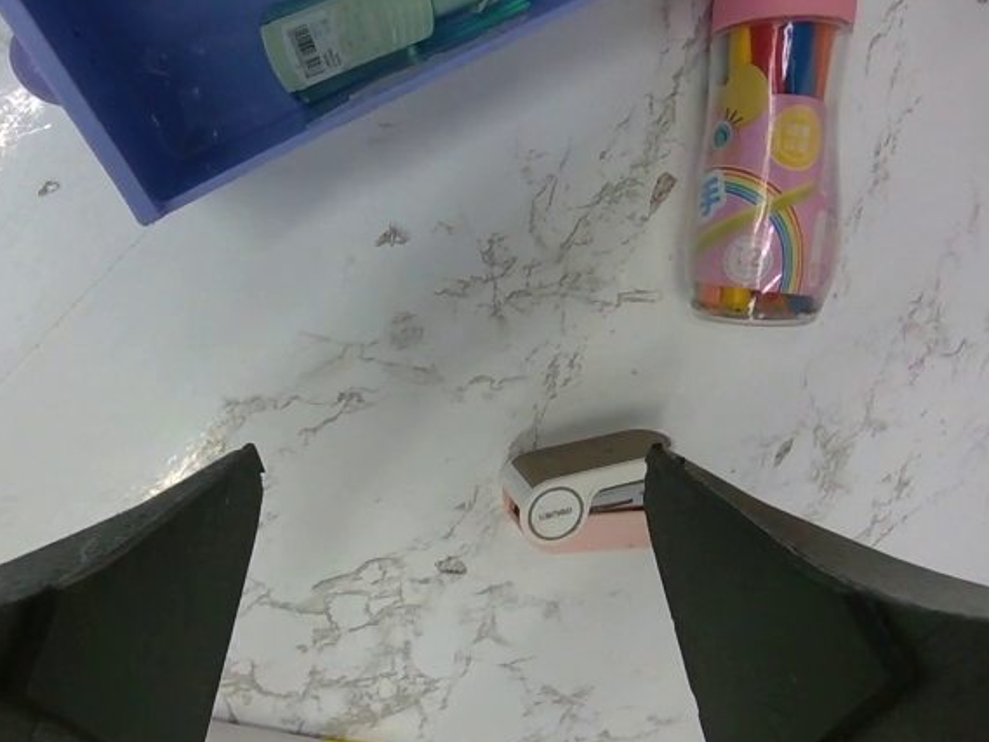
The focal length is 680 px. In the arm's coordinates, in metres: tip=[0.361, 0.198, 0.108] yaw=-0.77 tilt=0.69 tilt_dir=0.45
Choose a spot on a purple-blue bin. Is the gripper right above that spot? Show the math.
Purple-blue bin: at (143, 42)
Where the gripper would land: (380, 374)
Offset right in the picture ≈ -0.066 m
Offset up in the picture ≈ 0.104 m
Picture right, in the arm's axes = (cos(yaw), sin(yaw)) = (cos(-0.77), sin(-0.77)) = (0.718, -0.696)
Picture up, in the arm's axes = (-sin(yaw), cos(yaw)) = (0.696, 0.718)
Move = offset right × picture right + offset up × picture up = -0.066 × (0.718, -0.696) + 0.104 × (0.696, 0.718) = (0.025, 0.121) m
Target = tip + move = (0.361, 0.198) + (0.025, 0.121) = (0.386, 0.319) m
Length of the move = √(0.025² + 0.121²) = 0.124 m
Lined up (within 0.02 m)? 0.124 ≥ 0.02, so no
